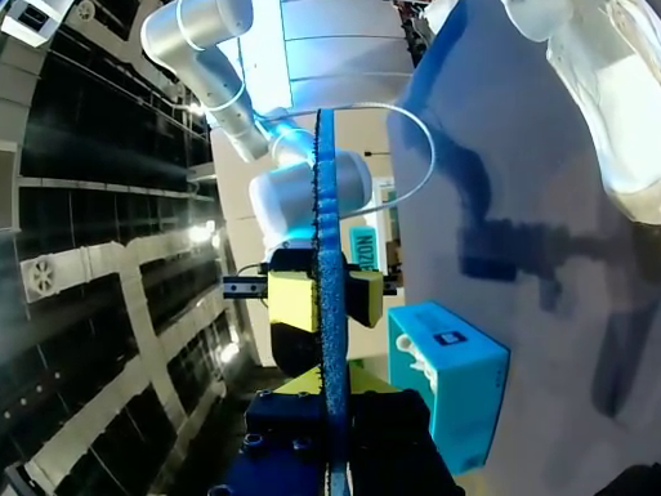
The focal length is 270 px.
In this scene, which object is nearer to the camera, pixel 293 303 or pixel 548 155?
pixel 293 303

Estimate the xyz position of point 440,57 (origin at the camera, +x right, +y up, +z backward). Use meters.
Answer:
(0.234, 0.422, -0.454)

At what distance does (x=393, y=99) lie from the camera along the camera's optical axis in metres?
1.997

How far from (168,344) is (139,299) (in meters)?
1.177

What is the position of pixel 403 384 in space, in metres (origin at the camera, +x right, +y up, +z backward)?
(0.214, -0.399, -0.707)

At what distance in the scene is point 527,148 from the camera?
0.284m

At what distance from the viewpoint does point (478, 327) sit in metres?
0.468

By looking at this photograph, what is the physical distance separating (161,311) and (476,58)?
6.138 m

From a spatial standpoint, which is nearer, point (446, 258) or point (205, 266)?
point (446, 258)

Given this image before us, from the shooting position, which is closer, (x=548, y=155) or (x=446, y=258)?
(x=548, y=155)

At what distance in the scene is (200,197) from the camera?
21.579 feet

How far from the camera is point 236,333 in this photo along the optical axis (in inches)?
279.94

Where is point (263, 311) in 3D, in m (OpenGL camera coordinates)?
(-0.656, -0.610, -2.553)

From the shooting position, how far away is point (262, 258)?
2.335 meters

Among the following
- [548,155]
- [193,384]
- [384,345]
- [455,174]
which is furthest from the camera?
[193,384]

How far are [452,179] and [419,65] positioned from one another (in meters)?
0.332

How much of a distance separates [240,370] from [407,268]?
24.503ft

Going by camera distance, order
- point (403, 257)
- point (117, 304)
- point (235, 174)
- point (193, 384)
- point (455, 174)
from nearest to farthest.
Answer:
point (455, 174), point (403, 257), point (235, 174), point (117, 304), point (193, 384)

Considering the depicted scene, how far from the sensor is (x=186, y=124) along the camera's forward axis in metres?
5.923

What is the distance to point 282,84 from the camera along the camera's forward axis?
5.401 ft

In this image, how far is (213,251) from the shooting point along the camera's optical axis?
691.4 centimetres

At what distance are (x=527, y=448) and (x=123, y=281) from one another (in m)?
5.637

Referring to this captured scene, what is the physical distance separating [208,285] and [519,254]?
7.191 m
